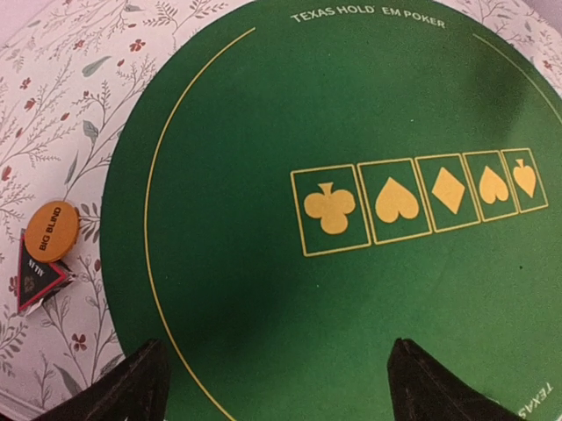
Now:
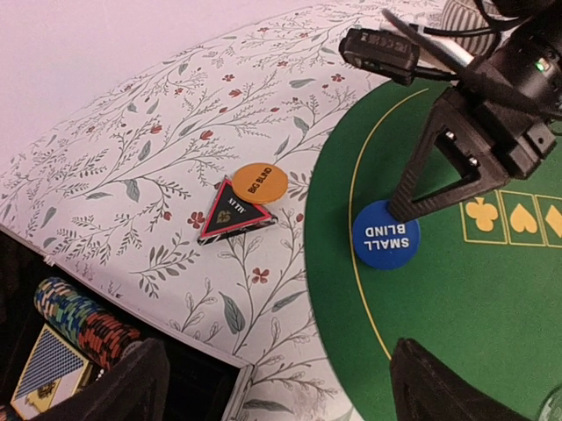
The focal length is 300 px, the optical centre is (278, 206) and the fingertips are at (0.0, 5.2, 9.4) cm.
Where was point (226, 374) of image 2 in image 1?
out of view
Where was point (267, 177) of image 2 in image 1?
[57, 221]
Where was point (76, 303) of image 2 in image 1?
out of view
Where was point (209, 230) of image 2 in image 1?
[22, 302]
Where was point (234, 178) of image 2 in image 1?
[27, 233]
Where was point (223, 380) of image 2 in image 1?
out of view
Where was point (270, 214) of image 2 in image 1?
[67, 271]
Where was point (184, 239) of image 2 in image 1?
[12, 311]
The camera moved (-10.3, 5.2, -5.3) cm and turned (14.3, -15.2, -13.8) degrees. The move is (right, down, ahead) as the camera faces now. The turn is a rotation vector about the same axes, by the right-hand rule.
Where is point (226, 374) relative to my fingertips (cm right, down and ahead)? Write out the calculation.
Match in image 1: out of view, so can't triangulate
Depth by eye ~ 15.9 cm
Right of the camera ~ -3.1 cm
Down from the camera ~ 10.0 cm
Offset = (right, down, depth) - fingertips = (-3.1, 10.0, 15.9) - (0.0, 5.2, 9.4) = (-3.1, 4.8, 6.5) cm
Between the fingers? no
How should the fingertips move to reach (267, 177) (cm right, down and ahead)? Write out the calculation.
Match in image 1: (57, 221)
Lens distortion: too large to triangulate
Depth by eye ~ 26.1 cm
Right of the camera = (x - centre x) * depth / focal length = (267 - 278) * 26.1 / 300 = -1.0 cm
Down from the camera = (y - centre y) * depth / focal length = (177 - 206) * 26.1 / 300 = -2.5 cm
Offset = (right, down, depth) - fingertips = (-1.0, -2.5, 26.1) - (0.0, 5.2, 9.4) = (-1.0, -7.7, 16.7) cm
Between the fingers? no
